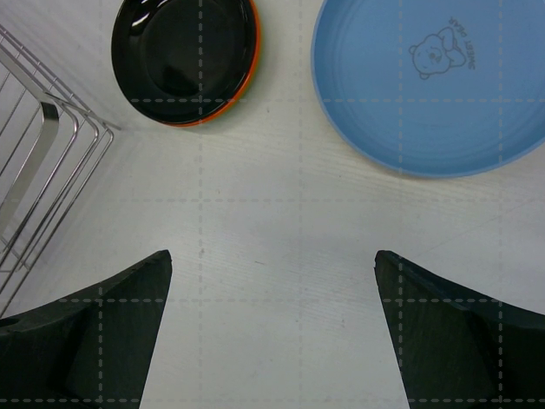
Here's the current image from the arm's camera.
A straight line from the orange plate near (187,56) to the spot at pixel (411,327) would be 12.3 inches long.
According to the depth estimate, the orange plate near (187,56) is 12.9 inches from the camera.
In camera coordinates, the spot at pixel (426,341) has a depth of 3.9 inches.
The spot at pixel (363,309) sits 12.1 inches from the camera.
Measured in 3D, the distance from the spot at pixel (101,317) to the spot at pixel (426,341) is 3.6 inches.
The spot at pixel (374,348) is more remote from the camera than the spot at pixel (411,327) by 7.8 inches.
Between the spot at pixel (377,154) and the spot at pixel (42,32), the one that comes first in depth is the spot at pixel (377,154).
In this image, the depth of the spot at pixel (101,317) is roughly 3.5 inches.
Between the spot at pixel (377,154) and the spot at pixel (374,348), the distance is 6.9 inches.
